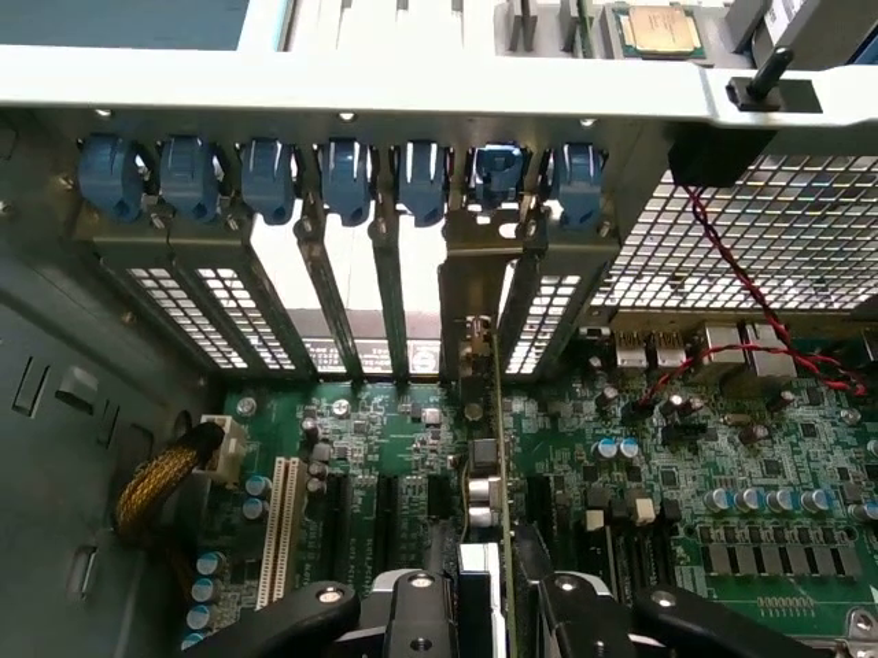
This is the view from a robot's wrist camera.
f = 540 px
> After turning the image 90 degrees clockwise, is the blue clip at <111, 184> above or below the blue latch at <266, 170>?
above
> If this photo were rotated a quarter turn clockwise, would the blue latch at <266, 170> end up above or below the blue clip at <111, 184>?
below
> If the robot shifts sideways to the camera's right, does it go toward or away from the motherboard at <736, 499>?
toward
